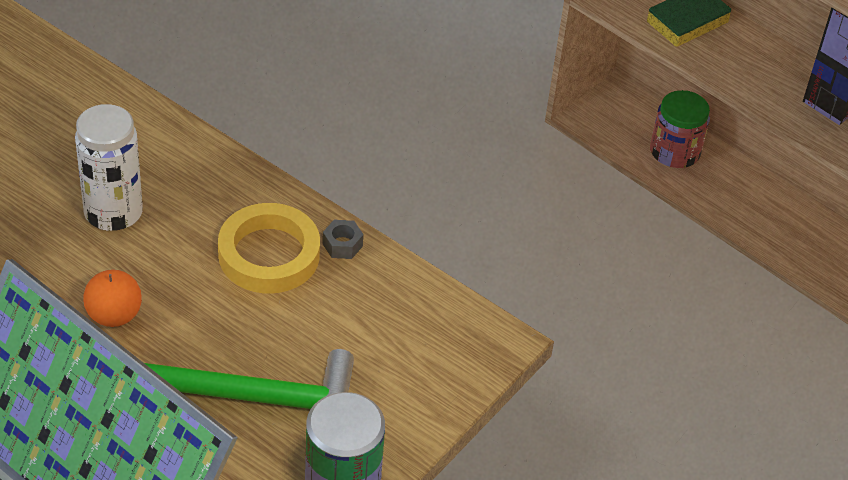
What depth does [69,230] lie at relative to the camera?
6.409 ft

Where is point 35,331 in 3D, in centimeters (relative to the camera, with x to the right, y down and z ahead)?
(-36.8, 8.7, 169.2)

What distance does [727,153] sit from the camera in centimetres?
305.7

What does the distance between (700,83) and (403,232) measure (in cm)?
53.3

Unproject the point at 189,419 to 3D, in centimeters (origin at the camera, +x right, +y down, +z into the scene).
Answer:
(-21.1, 16.1, 160.7)

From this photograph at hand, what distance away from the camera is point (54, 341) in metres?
1.681

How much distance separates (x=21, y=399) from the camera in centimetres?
170.8

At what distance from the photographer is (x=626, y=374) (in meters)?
2.740

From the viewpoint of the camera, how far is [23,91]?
2092 mm

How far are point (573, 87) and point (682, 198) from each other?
0.279 m

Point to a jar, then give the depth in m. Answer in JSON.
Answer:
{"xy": [109, 167], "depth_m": 1.876}

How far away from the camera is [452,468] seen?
8.544ft

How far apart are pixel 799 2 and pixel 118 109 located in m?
1.299

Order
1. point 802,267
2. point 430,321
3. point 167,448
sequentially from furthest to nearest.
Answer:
point 802,267 → point 430,321 → point 167,448

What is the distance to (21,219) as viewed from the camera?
1.960 metres

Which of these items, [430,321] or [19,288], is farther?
[430,321]

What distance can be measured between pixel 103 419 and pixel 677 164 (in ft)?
5.130

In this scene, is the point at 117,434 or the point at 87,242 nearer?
the point at 117,434
